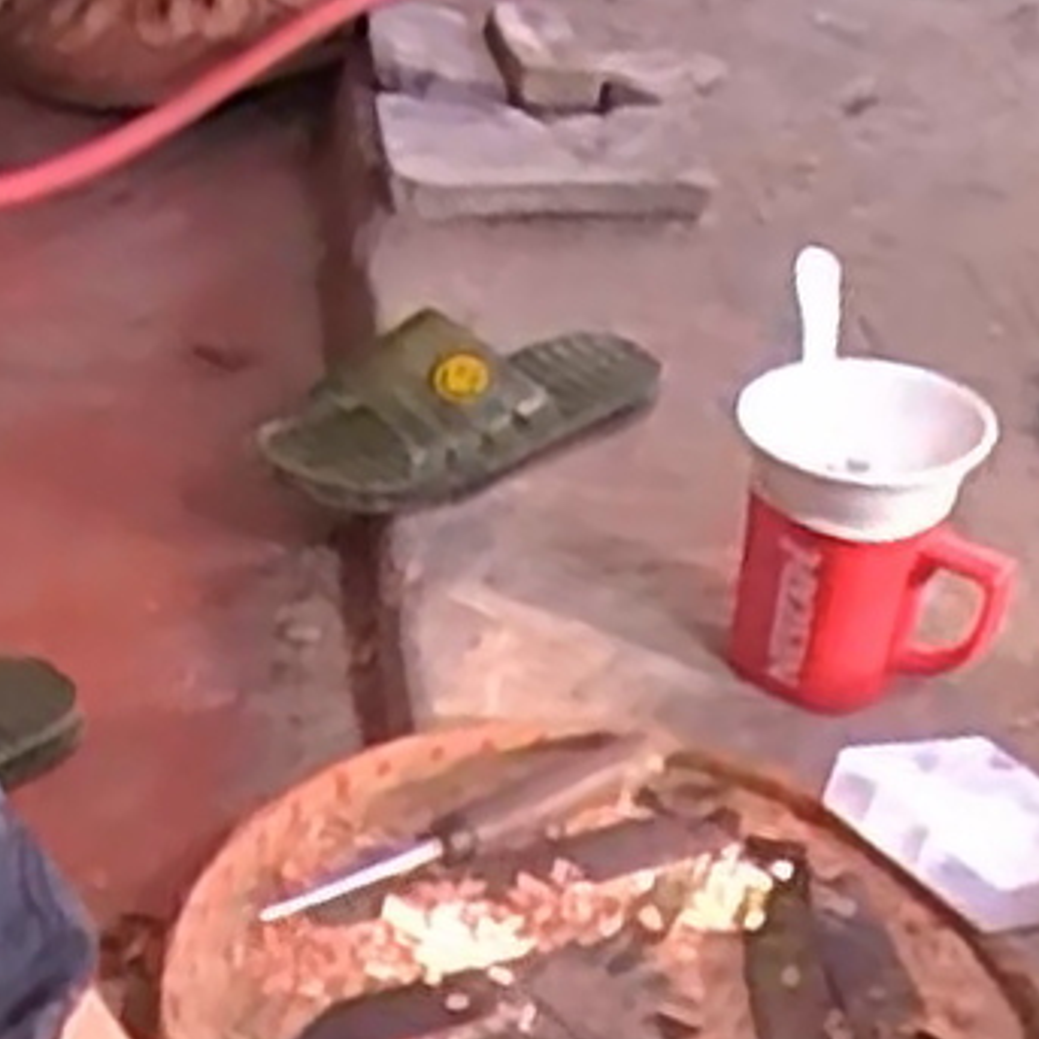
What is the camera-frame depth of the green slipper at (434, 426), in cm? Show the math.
Edges: (290, 485), (615, 333)
Actual size across the view: about 17.8 cm
Size in the image = sqrt((615 - 290)^2 + (485 - 333)^2) = 359 px
Focal length: about 2170 px
Distance = focal length * actual size / size in the image = 2170 * 17.8 / 359 = 107.6 cm
